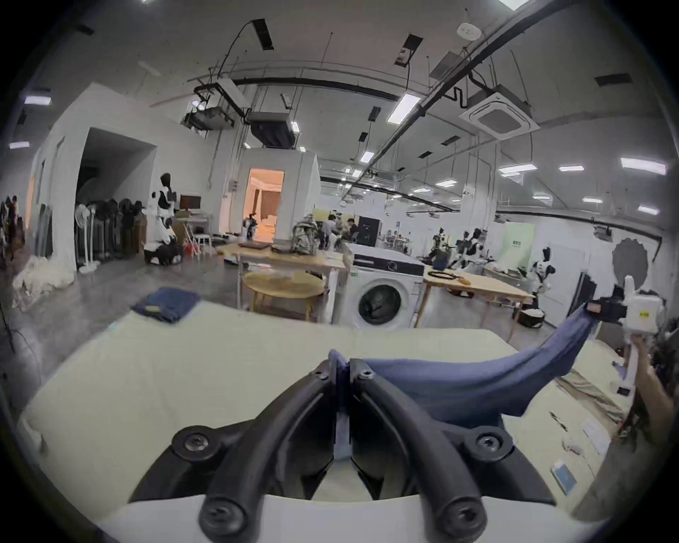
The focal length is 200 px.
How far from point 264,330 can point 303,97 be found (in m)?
7.754

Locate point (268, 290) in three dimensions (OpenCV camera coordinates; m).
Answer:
(-0.581, 0.148, 1.577)

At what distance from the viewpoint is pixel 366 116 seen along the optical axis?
613.3 cm

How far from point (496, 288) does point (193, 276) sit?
4.021m

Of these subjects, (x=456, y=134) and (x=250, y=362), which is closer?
(x=250, y=362)

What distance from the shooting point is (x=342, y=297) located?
1553mm

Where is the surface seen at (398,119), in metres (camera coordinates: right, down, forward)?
(1.237, -3.249, 3.380)

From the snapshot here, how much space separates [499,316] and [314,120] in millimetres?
9130

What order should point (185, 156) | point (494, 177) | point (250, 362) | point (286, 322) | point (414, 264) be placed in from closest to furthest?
point (250, 362) → point (286, 322) → point (414, 264) → point (185, 156) → point (494, 177)

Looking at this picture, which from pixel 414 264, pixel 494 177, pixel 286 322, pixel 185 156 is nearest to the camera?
pixel 286 322

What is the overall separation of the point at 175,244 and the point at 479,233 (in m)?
6.156

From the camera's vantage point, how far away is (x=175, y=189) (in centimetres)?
370.2

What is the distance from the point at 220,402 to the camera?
0.388 meters

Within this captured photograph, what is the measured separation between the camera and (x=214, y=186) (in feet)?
16.064

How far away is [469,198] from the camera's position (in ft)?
19.314

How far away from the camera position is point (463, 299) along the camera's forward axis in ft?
13.164

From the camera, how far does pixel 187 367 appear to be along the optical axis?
45.2 cm

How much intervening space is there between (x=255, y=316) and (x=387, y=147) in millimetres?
6496

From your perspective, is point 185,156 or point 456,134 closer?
point 185,156

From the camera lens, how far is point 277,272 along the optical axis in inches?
80.21

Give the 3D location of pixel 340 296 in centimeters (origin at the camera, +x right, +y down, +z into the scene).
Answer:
(0.7, 19.0, 157.4)

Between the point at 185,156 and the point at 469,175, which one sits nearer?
the point at 185,156

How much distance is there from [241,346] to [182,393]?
29.3cm
